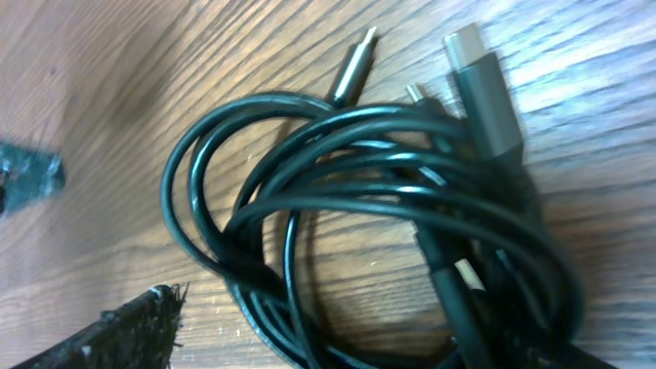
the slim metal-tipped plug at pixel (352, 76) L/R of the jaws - right
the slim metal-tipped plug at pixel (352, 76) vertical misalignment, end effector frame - up: 5.6 centimeters
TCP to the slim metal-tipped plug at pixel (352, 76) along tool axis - 6.0 centimeters
